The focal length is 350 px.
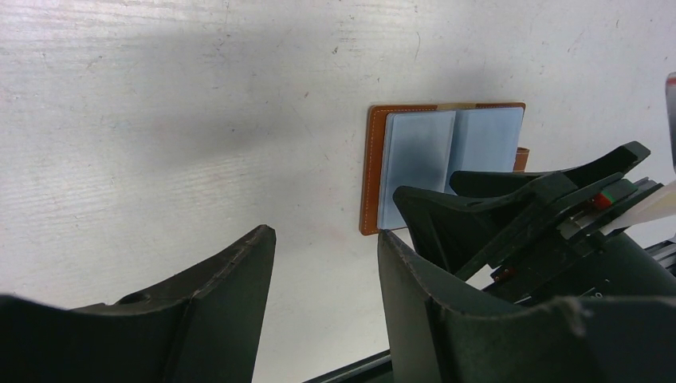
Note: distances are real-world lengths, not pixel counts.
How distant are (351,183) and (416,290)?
18.8 cm

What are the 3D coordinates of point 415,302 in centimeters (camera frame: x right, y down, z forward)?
(1.8, 2.4, 7.6)

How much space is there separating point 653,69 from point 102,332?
0.531m

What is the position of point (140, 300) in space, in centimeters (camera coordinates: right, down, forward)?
(-4.1, 2.2, 7.1)

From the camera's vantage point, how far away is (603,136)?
15.13 inches

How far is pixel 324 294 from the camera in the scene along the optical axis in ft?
0.969

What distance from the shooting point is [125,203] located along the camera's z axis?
0.668 feet

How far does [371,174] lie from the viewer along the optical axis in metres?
0.264

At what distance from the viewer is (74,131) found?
18.0cm

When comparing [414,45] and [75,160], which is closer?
[75,160]

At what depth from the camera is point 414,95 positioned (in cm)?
26.1

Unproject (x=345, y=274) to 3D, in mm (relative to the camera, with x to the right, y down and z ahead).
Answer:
(8, 67, 297)

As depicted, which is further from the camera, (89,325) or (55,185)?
(55,185)

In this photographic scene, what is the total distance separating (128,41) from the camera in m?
0.176

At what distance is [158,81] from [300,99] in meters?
0.084

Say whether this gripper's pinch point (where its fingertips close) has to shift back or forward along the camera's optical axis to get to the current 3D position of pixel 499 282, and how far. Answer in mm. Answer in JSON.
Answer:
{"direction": "forward", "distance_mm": 39}

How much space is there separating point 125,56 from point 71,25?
0.024 meters

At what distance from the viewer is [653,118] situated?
414mm

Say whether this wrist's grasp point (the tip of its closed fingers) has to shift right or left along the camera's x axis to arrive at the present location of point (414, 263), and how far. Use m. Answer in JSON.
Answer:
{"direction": "right", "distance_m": 0.028}

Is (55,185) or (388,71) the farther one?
(388,71)

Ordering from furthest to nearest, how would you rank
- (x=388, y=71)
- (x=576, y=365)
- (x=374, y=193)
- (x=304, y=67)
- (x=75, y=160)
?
1. (x=374, y=193)
2. (x=388, y=71)
3. (x=304, y=67)
4. (x=75, y=160)
5. (x=576, y=365)

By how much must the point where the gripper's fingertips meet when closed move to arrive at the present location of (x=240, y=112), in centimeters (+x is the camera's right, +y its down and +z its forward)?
(-5.4, -6.8, 6.3)

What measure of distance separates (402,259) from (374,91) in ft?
0.560

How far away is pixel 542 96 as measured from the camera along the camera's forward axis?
0.320 meters

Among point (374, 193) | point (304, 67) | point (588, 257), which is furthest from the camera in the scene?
point (374, 193)

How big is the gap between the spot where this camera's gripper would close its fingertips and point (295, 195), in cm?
10.4

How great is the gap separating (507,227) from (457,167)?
0.140 m
